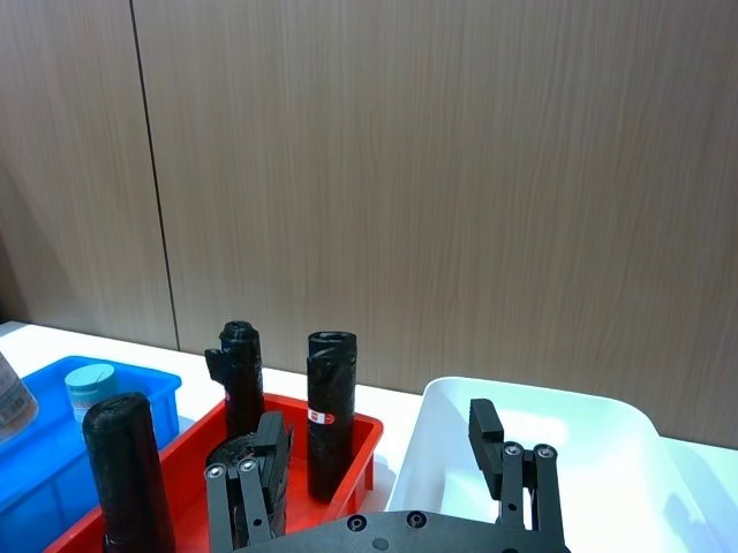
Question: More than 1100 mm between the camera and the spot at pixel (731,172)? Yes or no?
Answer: No

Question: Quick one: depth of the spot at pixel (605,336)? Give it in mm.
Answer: 537 mm

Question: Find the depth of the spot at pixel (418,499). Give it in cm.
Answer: 40.8 cm

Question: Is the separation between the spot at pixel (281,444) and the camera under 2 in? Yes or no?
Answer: No

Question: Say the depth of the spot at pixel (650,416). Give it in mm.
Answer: 549 mm

